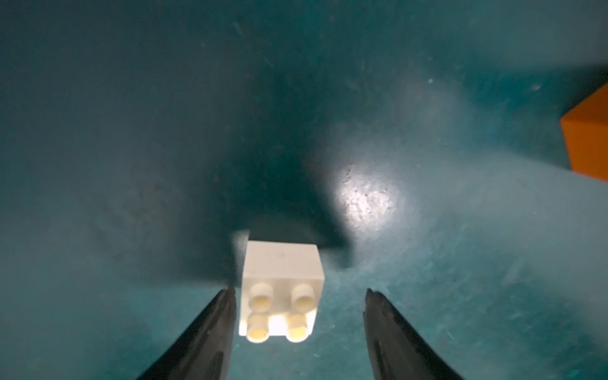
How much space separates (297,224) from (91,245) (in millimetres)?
86

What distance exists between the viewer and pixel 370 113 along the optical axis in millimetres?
79

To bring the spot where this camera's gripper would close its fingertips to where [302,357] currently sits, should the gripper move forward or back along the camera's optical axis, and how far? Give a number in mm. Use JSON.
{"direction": "forward", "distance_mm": 33}

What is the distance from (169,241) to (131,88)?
0.184 ft

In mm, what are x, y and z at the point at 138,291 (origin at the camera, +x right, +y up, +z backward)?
(-76, -46, -99)

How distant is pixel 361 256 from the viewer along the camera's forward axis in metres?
0.103

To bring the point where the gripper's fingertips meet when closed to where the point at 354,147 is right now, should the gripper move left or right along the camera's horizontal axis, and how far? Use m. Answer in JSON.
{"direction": "right", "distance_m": 0.021}

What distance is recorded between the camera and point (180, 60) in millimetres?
67

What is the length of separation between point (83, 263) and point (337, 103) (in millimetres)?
122

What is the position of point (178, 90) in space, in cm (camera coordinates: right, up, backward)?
(-4.1, 2.9, -7.0)

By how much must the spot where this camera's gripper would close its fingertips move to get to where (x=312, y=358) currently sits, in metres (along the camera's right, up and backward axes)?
(0.007, -0.049, -0.034)

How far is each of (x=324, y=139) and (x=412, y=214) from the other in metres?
0.054

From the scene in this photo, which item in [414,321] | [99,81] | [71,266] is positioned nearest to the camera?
[99,81]

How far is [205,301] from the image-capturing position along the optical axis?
0.343ft

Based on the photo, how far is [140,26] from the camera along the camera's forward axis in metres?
0.063

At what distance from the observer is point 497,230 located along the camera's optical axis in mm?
106

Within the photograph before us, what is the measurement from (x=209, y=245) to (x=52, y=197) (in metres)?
0.058

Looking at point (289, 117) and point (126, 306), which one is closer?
point (289, 117)

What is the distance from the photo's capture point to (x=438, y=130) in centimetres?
8.4

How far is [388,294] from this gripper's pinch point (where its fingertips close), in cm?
5.2

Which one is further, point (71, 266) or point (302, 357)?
point (302, 357)

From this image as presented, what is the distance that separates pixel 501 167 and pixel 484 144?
15 mm

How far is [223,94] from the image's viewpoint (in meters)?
0.072

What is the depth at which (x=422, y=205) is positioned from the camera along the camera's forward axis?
0.096 meters

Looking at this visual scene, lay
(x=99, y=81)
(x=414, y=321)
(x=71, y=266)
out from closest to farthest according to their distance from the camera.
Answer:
(x=99, y=81) < (x=71, y=266) < (x=414, y=321)

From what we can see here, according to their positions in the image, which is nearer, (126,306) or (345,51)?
(345,51)

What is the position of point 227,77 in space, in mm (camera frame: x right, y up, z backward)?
(-24, 33, -70)
